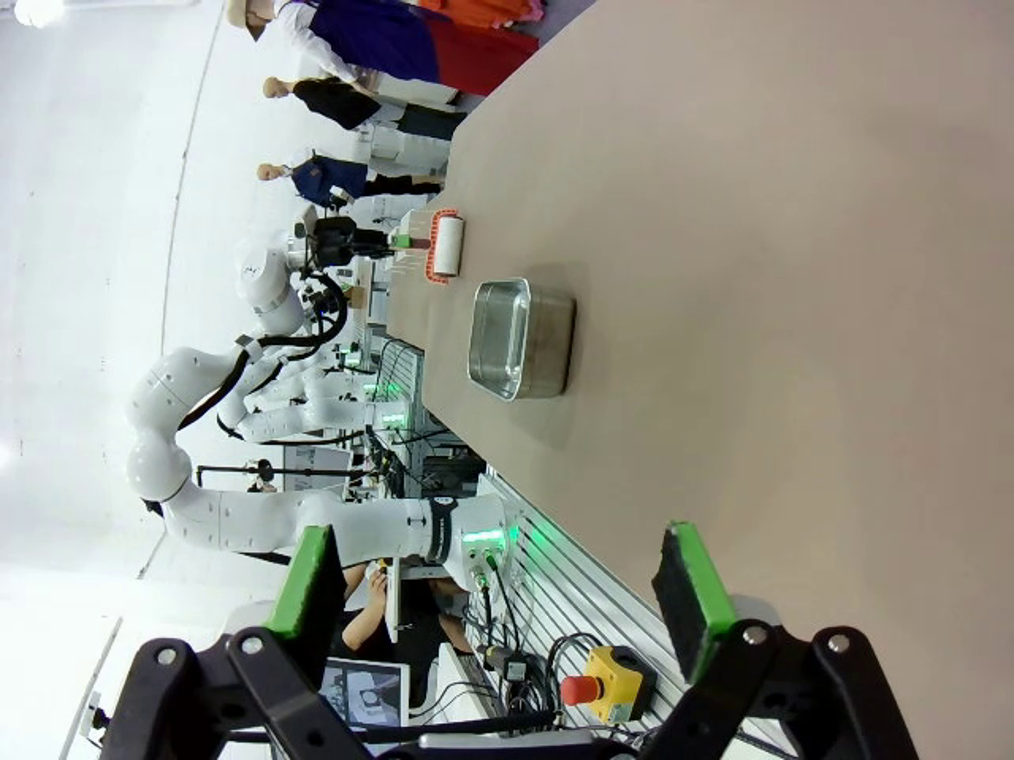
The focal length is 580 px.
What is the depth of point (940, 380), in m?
0.220
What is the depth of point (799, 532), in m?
0.297
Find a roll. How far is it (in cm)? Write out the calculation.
Position in the image: (452, 225)
Edges: (445, 275), (452, 215)
Apparent size = sqrt((452 - 445)^2 + (275 - 215)^2) = 60 px
True size ≈ 10.9 cm
Depth = focal length * true size / apparent size = 580 * 10.9 / 60 = 105.4 cm
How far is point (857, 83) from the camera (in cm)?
25.7
